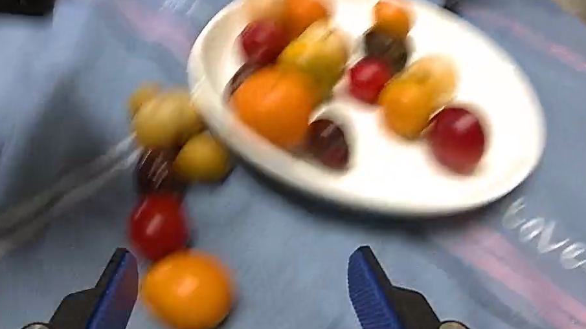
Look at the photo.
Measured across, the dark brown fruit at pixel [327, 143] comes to 2 centimetres.
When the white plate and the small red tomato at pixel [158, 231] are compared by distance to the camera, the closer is the small red tomato.
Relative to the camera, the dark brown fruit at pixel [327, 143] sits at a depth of 20 centimetres.
